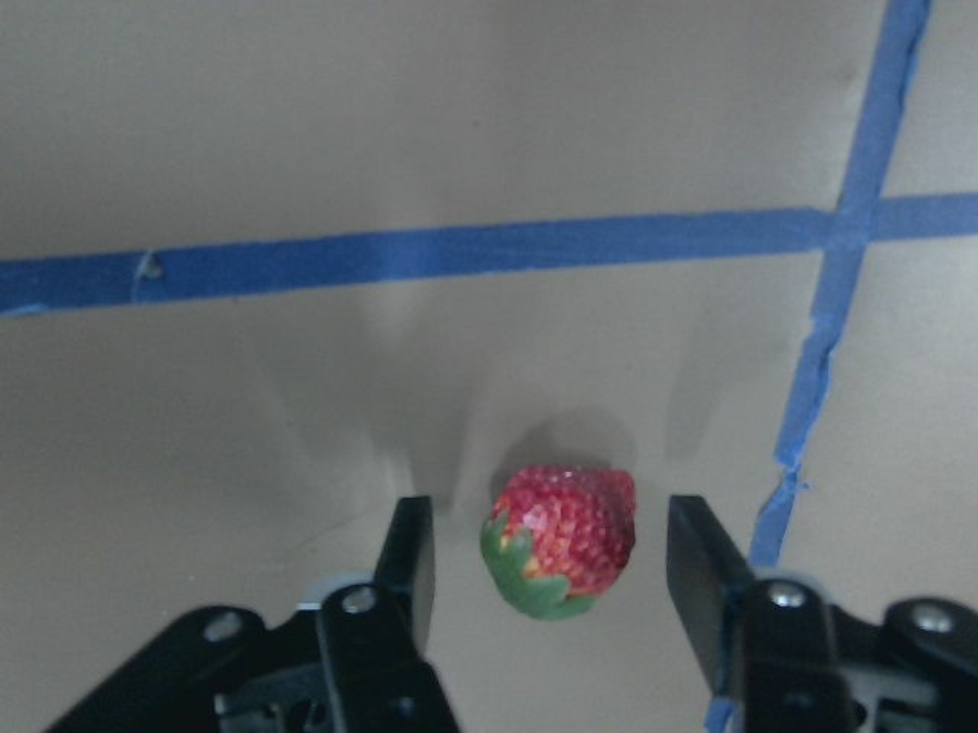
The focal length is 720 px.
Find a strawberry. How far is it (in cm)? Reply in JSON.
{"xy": [558, 530], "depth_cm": 14.3}
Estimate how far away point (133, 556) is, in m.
0.152
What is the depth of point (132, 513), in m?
0.147
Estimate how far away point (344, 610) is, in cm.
10.7
